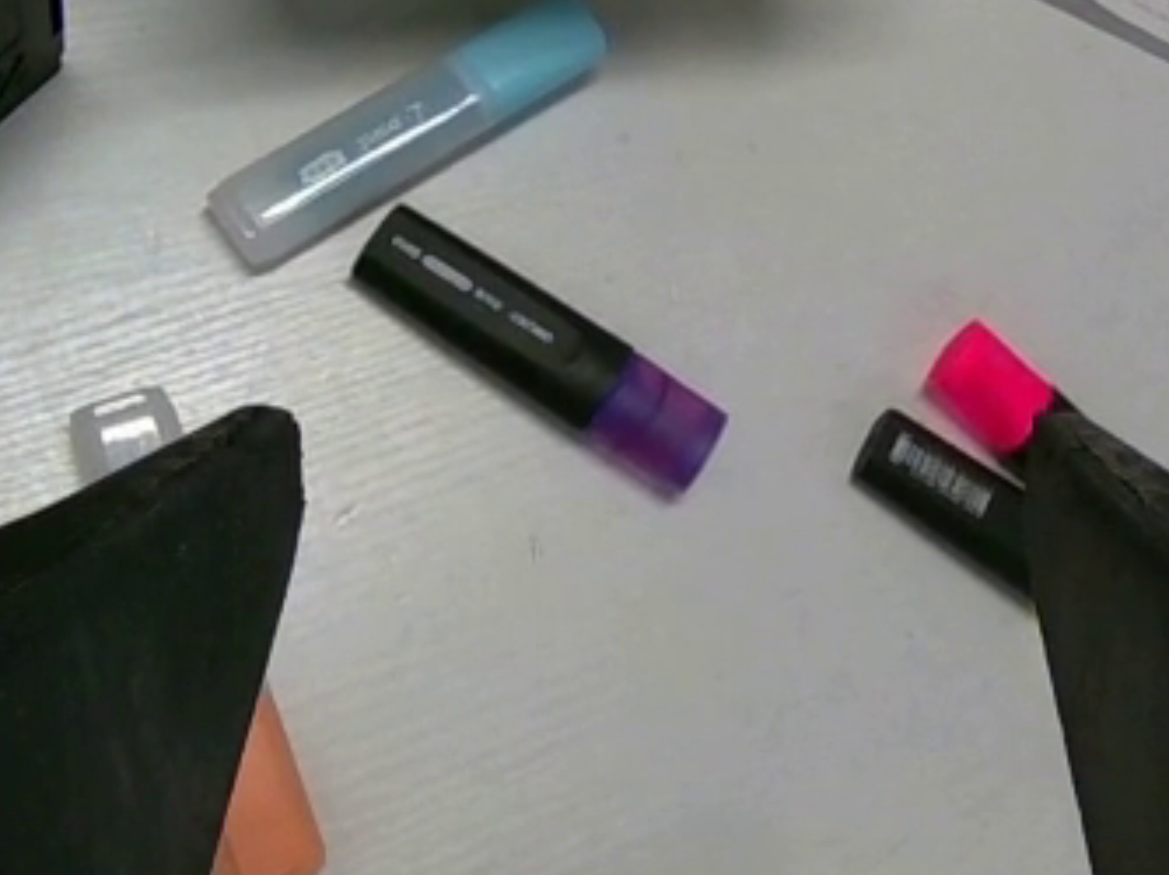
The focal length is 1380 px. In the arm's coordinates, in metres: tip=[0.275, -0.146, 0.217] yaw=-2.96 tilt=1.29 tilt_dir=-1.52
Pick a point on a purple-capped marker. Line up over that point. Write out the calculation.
Purple-capped marker: at (540, 355)
Spot straight below the gripper: (333, 651)
Offset right in the picture: about 0.042 m
Offset up in the picture: about 0.075 m
Picture right, in the arm's axes = (cos(yaw), sin(yaw)) = (cos(-2.96), sin(-2.96)) = (-0.984, -0.181)
Picture up, in the arm's axes = (-sin(yaw), cos(yaw)) = (0.181, -0.984)
Move = offset right * picture right + offset up * picture up = 0.042 * (-0.984, -0.181) + 0.075 * (0.181, -0.984) = (-0.028, -0.081) m
New position = tip + move = (0.275, -0.146) + (-0.028, -0.081) = (0.247, -0.227) m
Length of the move = sqrt((-0.028)^2 + (-0.081)^2) = 0.086 m
Lined up already (within 0.02 m)? 0.086 >= 0.02, so no
